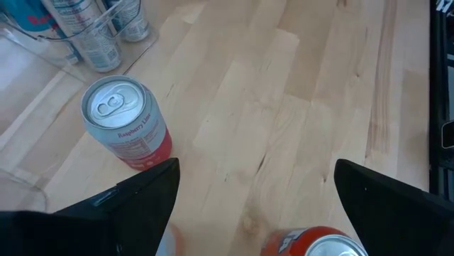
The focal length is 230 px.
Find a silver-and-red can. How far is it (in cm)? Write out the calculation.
Position in the image: (125, 124)
Edge pixels: (108, 148), (151, 93)
Span in the image = sqrt((151 - 108)^2 + (148 - 93)^2) = 70 px
Physical span: about 6.4 cm
Depth = focal length * physical span / span in the image = 230 * 6.4 / 70 = 21.0 cm
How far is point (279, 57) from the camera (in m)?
0.394
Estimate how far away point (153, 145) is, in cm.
23.9
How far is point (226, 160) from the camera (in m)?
0.313
